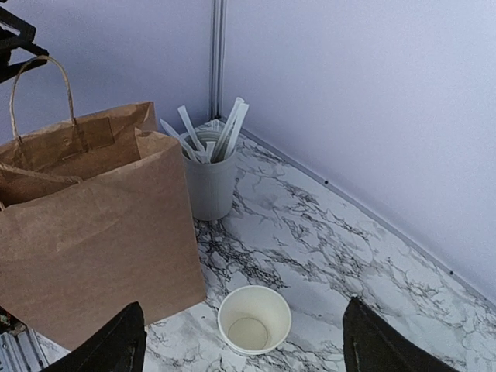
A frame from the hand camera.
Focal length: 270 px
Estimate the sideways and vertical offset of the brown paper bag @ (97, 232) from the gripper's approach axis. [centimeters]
You'd move 13.0 centimeters left and 4.5 centimeters down.
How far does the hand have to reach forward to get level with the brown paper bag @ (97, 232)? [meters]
Around 0.112 meters forward.
